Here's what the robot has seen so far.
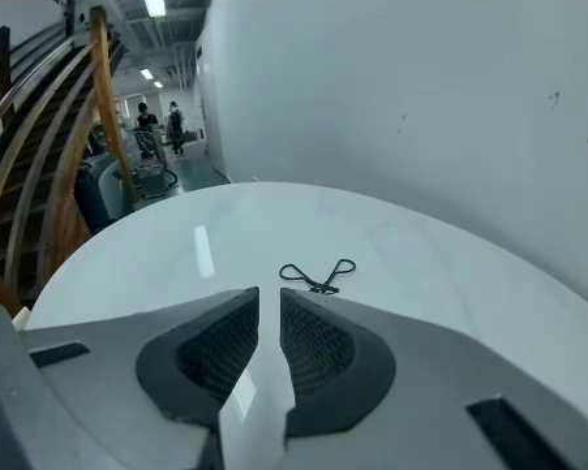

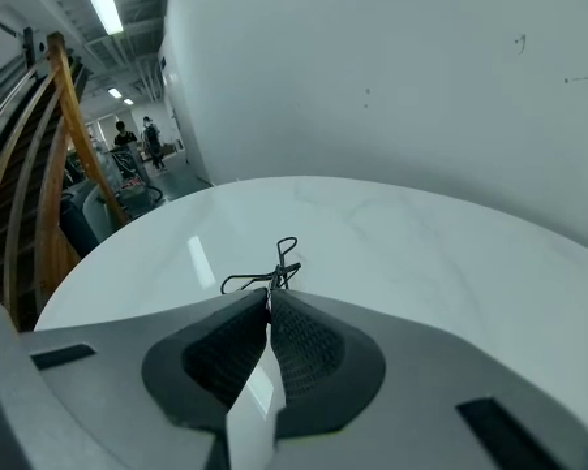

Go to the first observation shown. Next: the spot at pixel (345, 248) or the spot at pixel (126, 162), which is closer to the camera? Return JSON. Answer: {"value": "spot at pixel (345, 248)"}
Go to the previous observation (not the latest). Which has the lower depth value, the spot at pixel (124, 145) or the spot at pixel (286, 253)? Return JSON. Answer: {"value": "spot at pixel (286, 253)"}
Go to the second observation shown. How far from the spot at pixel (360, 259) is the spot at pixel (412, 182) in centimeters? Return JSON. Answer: {"value_cm": 21.8}
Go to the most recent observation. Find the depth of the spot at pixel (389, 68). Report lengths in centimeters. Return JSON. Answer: {"value_cm": 24.4}
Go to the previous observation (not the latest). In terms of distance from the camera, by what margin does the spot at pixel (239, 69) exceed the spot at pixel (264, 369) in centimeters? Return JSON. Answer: {"value_cm": 79.9}
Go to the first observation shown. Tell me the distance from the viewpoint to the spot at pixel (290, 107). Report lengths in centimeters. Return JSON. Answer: {"value_cm": 63.5}
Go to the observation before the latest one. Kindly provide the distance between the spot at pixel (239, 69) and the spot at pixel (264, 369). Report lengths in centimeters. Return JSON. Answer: {"value_cm": 144.0}
